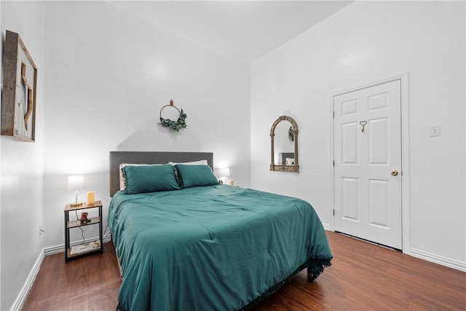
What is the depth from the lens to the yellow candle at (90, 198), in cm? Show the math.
Edges: (90, 191), (90, 205)
Actual size parallel to the image plane ≈ 16.2 cm
Size in the image = 205 - 191 = 14 px
Focal length ≈ 210 px
Distance from the camera = focal length × actual size / size in the image = 210 × 16.2 / 14 = 243.0 cm
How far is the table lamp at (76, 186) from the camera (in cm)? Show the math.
Edges: (76, 174), (76, 205)
Actual size parallel to the image plane ≈ 34.8 cm
Size in the image = 205 - 174 = 31 px
Distance from the camera = focal length × actual size / size in the image = 210 × 34.8 / 31 = 235.7 cm
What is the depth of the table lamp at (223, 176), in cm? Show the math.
Edges: (224, 167), (224, 184)
Actual size parallel to the image plane ≈ 31.1 cm
Size in the image = 184 - 167 = 17 px
Distance from the camera = focal length × actual size / size in the image = 210 × 31.1 / 17 = 384.2 cm
